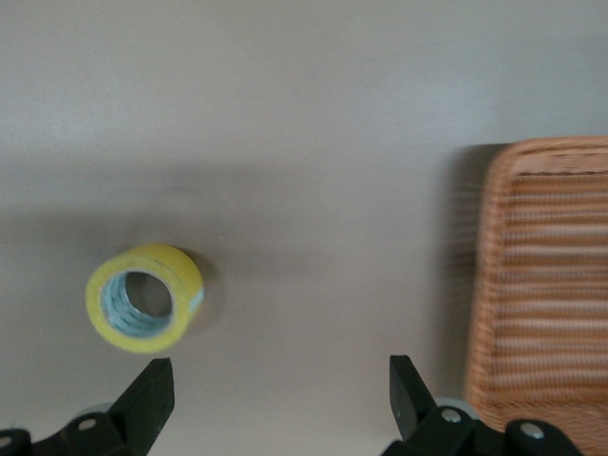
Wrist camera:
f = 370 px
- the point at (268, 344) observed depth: 42.8cm.
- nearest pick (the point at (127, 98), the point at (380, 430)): The point at (127, 98).
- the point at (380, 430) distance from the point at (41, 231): 46.1cm.
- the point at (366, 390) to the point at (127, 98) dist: 41.8cm.
